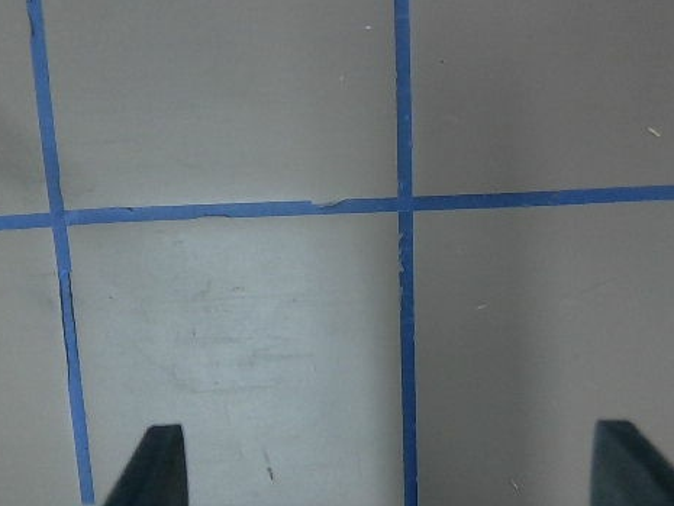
> please estimate depth for the surface at (90, 467)
Options: 278 mm | 493 mm
493 mm
> Quick one: depth of the surface at (529, 331)?
Options: 309 mm | 203 mm | 134 mm | 469 mm
469 mm
> how far away is the surface at (267, 447) from the camera in this shot
Options: 487 mm | 835 mm | 2455 mm | 1431 mm
487 mm
> Estimate the real-world distance between the surface at (257, 41) and the surface at (287, 299).
Options: 338 mm | 173 mm
173 mm
> Compute the depth of the surface at (174, 31) in camera coordinates.
Options: 447 mm | 905 mm
447 mm
